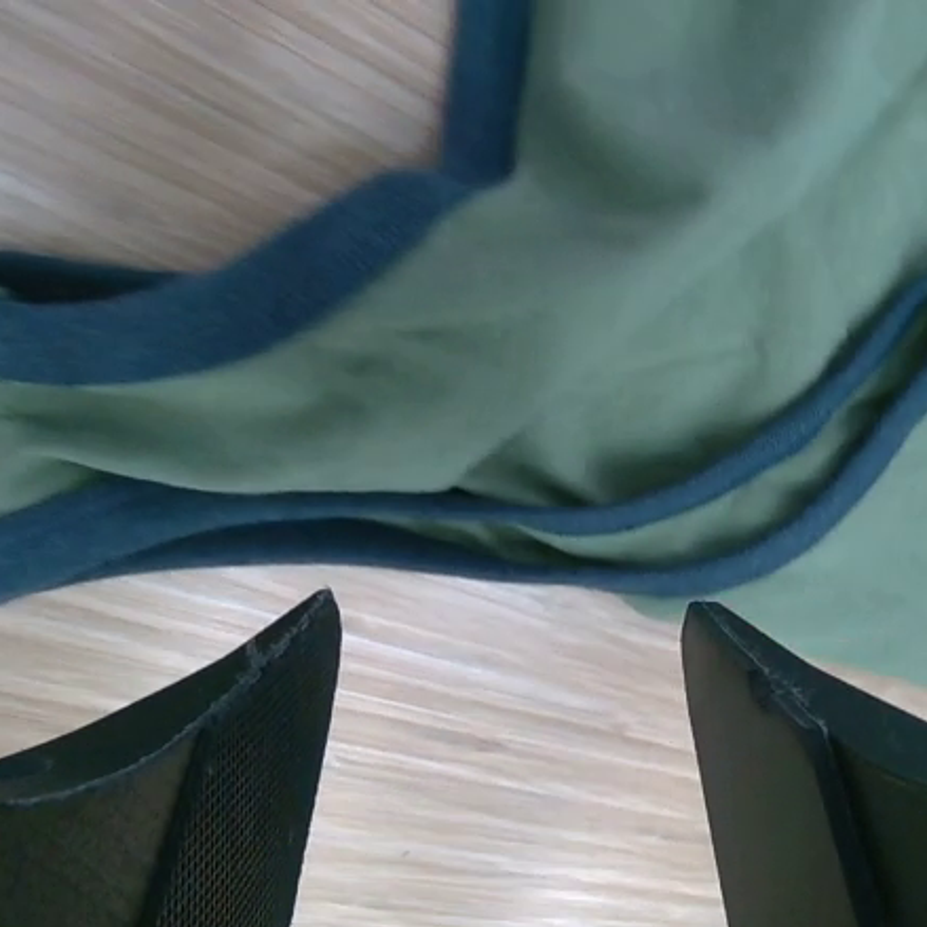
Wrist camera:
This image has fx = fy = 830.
- Estimate the distance from the fingertips to the cloth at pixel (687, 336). (in mm) Number only.
= 109
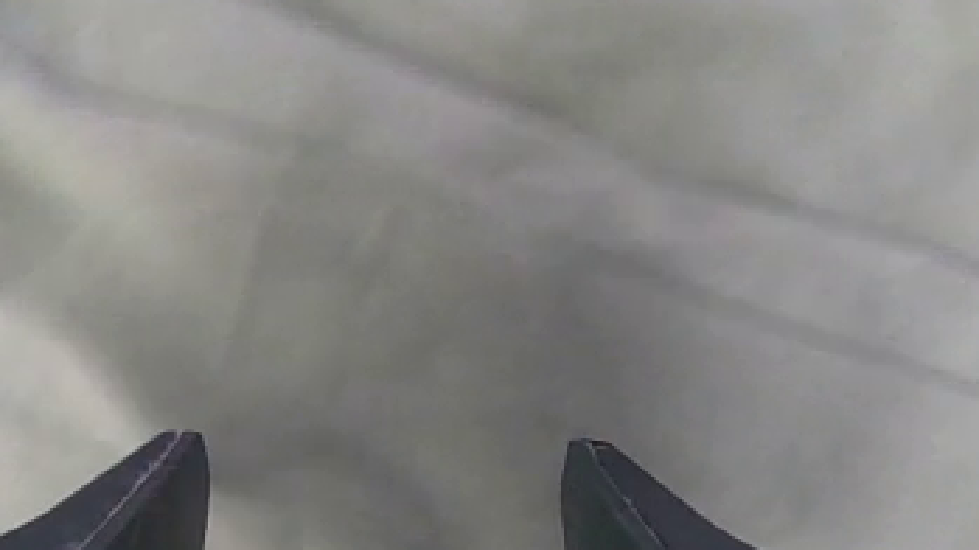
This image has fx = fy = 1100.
- Estimate the distance from the fingertips to the cloth at pixel (388, 79). (in mm) Number only.
= 56
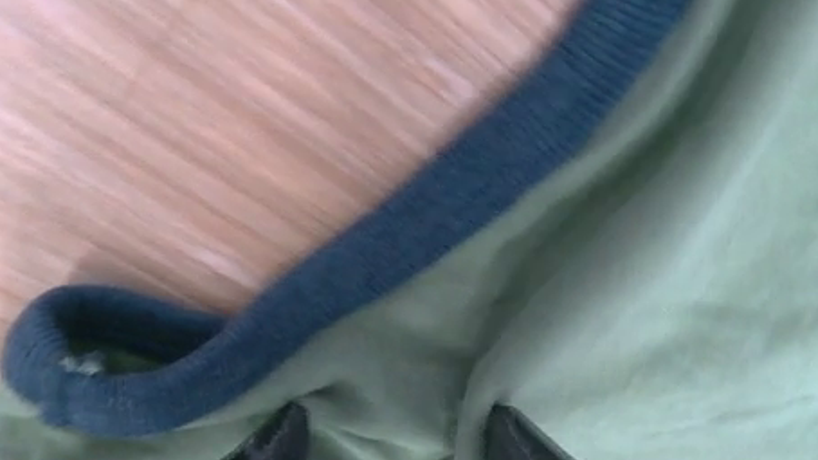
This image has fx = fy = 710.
- Estimate the distance from the fingertips to the green cloth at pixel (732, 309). (in mm) Number only.
= 74
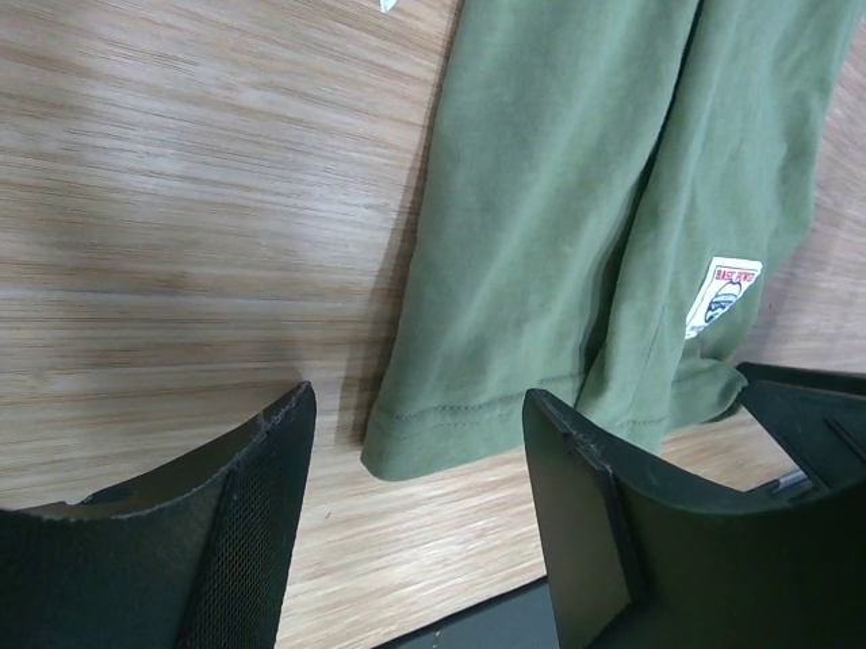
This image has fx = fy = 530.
- Estimate the distance from the fingertips to the green cloth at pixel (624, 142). (in mm) Number only.
= 108
